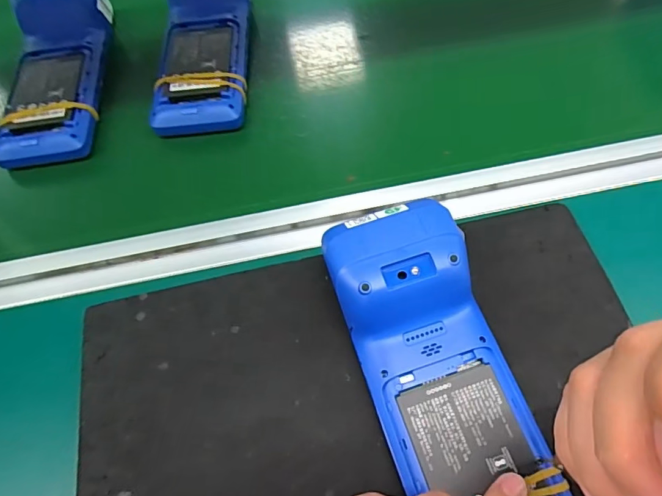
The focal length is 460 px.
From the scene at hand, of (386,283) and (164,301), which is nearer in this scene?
(386,283)

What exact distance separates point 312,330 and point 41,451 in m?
0.18

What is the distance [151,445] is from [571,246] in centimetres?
30.1

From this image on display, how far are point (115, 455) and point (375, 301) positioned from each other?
178 millimetres

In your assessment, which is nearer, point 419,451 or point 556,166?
point 419,451

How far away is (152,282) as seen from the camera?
337 millimetres

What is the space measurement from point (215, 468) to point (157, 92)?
32.5cm

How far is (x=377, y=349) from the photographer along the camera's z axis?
0.26 metres

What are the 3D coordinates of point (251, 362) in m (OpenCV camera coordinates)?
(-0.050, 0.074, 0.291)

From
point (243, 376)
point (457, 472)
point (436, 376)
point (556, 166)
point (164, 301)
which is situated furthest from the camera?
point (556, 166)

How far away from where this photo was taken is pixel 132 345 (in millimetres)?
299

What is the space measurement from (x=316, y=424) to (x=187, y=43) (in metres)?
0.38

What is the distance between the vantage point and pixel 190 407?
278 mm

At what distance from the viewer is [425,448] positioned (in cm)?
23.4

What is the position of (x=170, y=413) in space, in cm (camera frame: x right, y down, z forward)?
(-9.6, 10.2, 27.6)

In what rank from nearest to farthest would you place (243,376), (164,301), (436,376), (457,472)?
(457,472) → (436,376) → (243,376) → (164,301)

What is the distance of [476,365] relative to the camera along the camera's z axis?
0.25 m

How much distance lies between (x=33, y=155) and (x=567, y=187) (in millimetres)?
442

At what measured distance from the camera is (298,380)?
0.28 m

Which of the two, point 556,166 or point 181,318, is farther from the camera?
point 556,166

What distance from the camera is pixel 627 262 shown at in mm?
300

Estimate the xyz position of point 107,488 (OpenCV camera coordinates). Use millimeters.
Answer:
(-127, 139, 259)

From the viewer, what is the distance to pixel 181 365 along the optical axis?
11.57 inches
